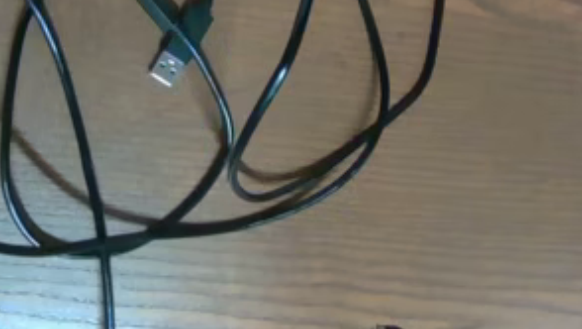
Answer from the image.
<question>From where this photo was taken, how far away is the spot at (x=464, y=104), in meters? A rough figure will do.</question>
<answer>The camera is 0.38 meters from the spot at (x=464, y=104).</answer>
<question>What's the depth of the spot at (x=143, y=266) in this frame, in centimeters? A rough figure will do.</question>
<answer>Roughly 32 centimeters.</answer>
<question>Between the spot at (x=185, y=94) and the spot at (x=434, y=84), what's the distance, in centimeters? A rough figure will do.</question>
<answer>14 centimeters</answer>
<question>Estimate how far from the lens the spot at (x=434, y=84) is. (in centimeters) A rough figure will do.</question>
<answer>The depth is 37 centimeters.</answer>
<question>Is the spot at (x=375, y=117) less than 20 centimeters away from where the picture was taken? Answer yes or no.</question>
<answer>No.</answer>
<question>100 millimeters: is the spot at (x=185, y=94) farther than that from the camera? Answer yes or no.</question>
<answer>Yes.</answer>
